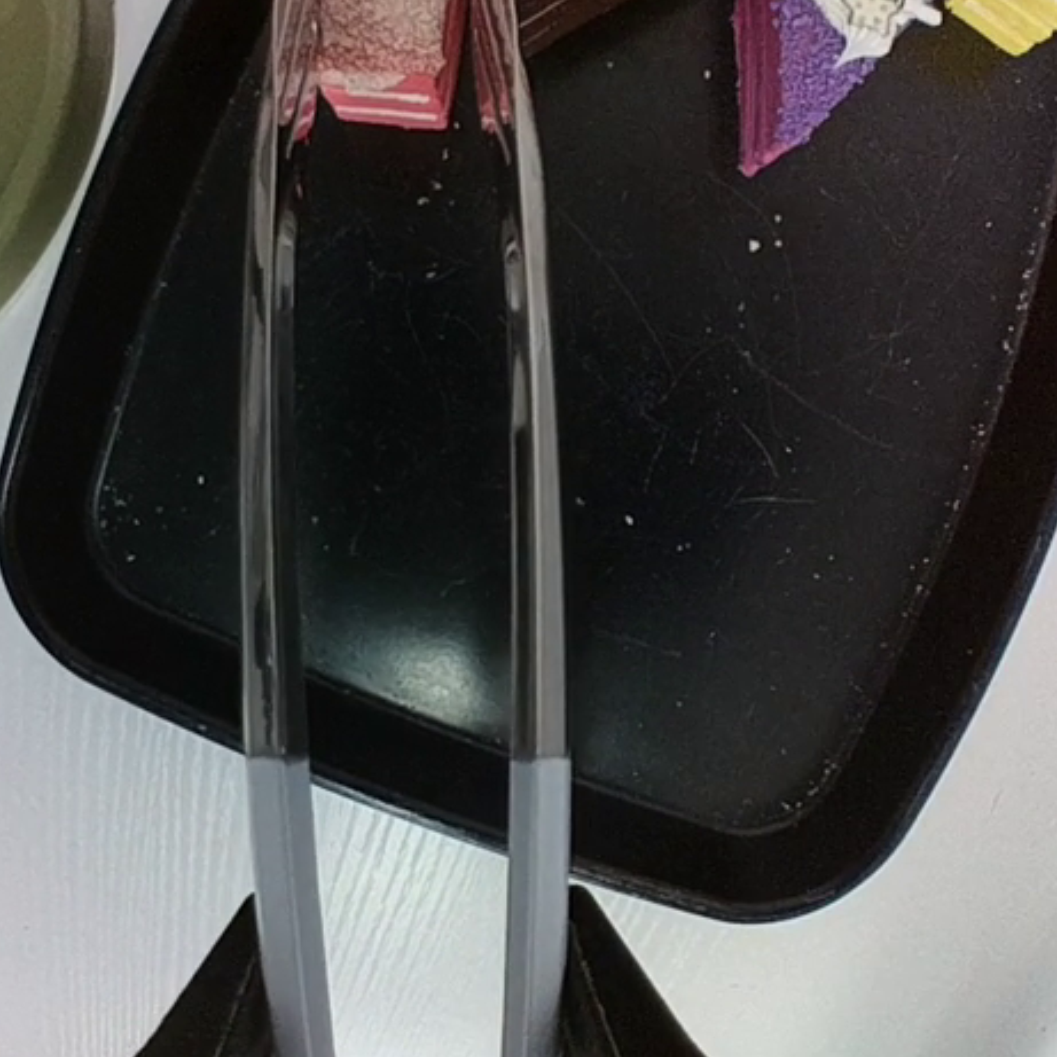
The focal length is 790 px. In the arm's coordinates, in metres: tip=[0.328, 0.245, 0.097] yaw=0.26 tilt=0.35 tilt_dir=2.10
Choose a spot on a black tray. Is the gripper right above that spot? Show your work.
Black tray: pixel (831, 363)
Spot straight below the gripper: (458, 686)
Error right in the picture: about 0.092 m
Error up in the picture: about 0.079 m
Picture right, in the arm's axes = (cos(yaw), sin(yaw)) = (cos(0.26), sin(0.26)) = (0.966, 0.257)
Picture up, in the arm's axes = (-sin(yaw), cos(yaw)) = (-0.257, 0.966)
Move = error right * picture right + error up * picture up = 0.092 * (0.966, 0.257) + 0.079 * (-0.257, 0.966) = (0.069, 0.100) m
Target = tip + move = (0.328, 0.245) + (0.069, 0.100) = (0.397, 0.345) m
Distance to move = sqrt(0.069^2 + 0.100^2) = 0.121 m
Lined up (within 0.02 m)? 0.121 >= 0.02, so no
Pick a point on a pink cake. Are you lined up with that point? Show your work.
Pink cake: pixel (390, 26)
Spot straight below the gripper: (458, 686)
Error right in the picture: about -0.009 m
Error up in the picture: about 0.146 m
Picture right, in the arm's axes = (cos(yaw), sin(yaw)) = (cos(0.26), sin(0.26)) = (0.966, 0.257)
Picture up, in the arm's axes = (-sin(yaw), cos(yaw)) = (-0.257, 0.966)
Move = error right * picture right + error up * picture up = -0.009 * (0.966, 0.257) + 0.146 * (-0.257, 0.966) = (-0.046, 0.139) m
Target = tip + move = (0.328, 0.245) + (-0.046, 0.139) = (0.282, 0.384) m
Distance to move = sqrt((-0.046)^2 + 0.139^2) = 0.146 m
Lined up (within 0.02 m)? 0.146 >= 0.02, so no
